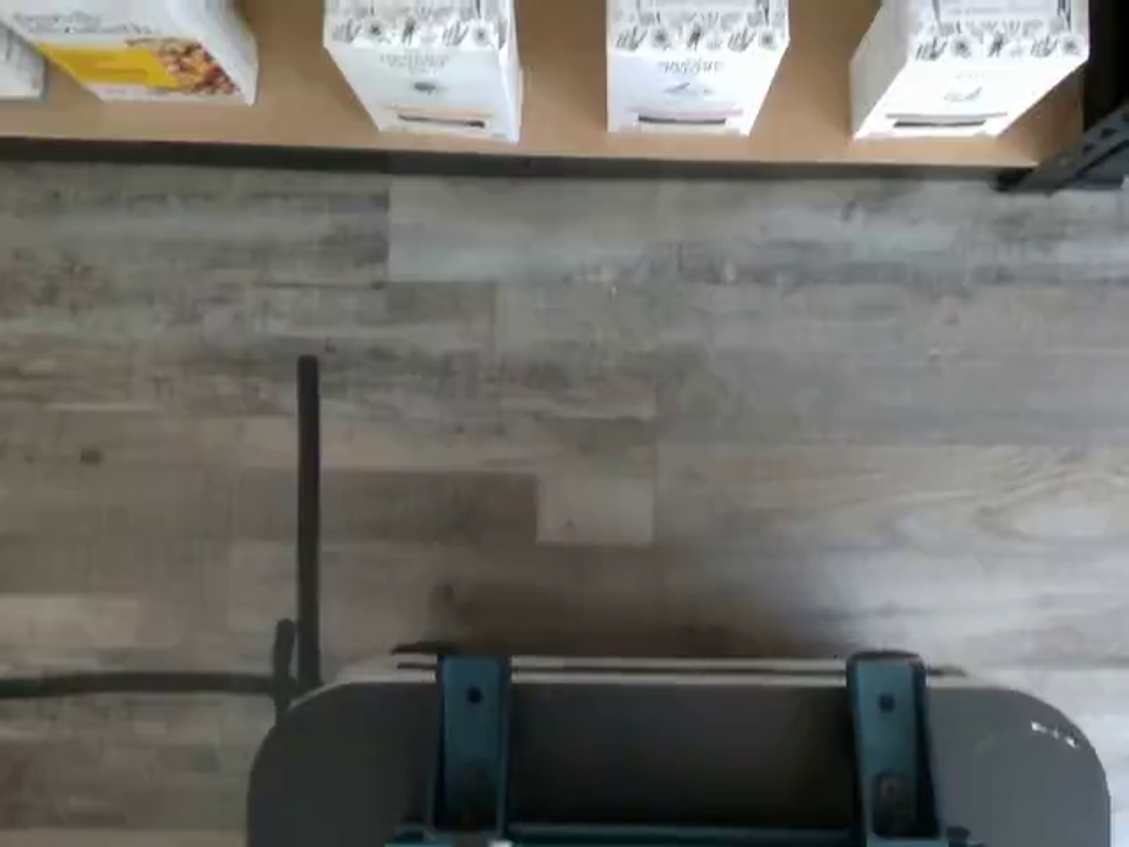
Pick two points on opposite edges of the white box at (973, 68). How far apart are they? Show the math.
Actual size ≈ 18.0 cm
Edge pixels: (851, 68), (1076, 68)
Size in the image = 1076 - 851 = 225 px
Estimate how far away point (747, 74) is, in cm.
75.5
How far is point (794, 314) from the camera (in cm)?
96.0
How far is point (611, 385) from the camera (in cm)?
95.9
